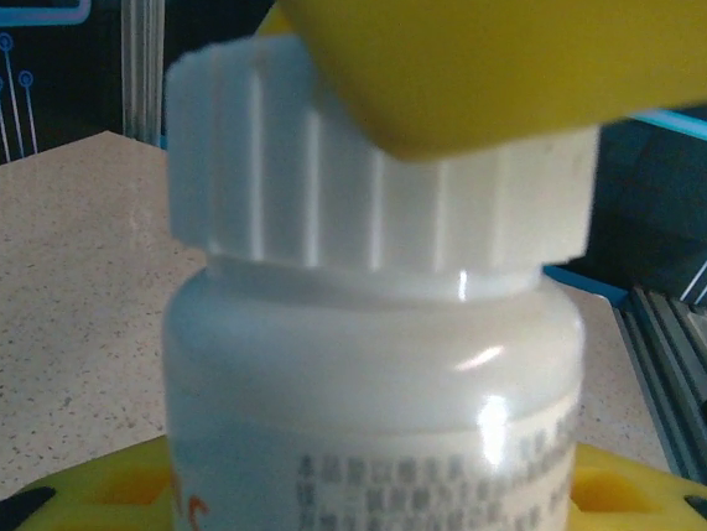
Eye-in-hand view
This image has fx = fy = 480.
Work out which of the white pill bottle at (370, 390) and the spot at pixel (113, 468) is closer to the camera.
white pill bottle at (370, 390)
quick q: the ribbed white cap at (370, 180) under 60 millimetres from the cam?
Yes
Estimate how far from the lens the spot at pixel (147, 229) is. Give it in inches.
19.2
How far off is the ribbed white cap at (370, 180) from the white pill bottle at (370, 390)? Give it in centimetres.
2.0
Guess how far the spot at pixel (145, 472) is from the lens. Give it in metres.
0.071
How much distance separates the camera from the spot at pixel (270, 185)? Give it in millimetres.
48
